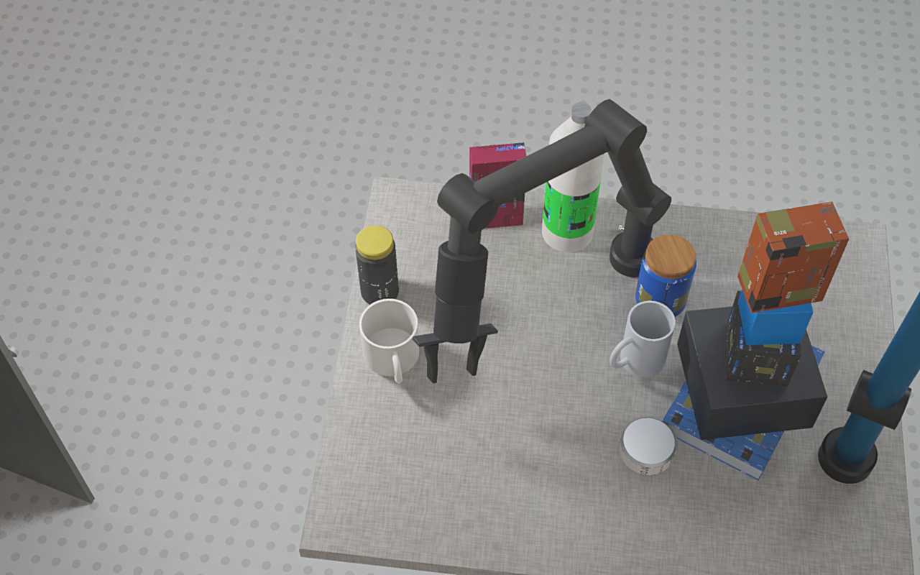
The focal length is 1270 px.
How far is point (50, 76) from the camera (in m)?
3.59
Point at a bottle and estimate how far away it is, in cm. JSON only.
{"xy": [572, 194], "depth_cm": 202.0}
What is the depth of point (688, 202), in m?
3.33
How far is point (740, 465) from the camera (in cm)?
191.6
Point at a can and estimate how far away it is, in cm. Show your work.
Position in the image: (647, 445)
Edges: (639, 473), (655, 418)
Span in pixels = sqrt((655 - 639)^2 + (473 - 418)^2) = 57 px
Real span ≈ 8.9 cm
Distance from the camera = focal length * real span / span in pixels = 1270 * 8.9 / 57 = 198.3 cm
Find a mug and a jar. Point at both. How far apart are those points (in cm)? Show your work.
Mug: pixel (389, 338), depth ≈ 205.4 cm
Jar: pixel (376, 264), depth ≈ 198.4 cm
Difference in the image plane ≈ 11.9 cm
Depth difference = 205.4 - 198.4 = 7.0 cm
Straight-line distance = sqrt(difference in the image plane^2 + depth difference^2) = sqrt(11.9^2 + 7.0^2) = 13.8 cm
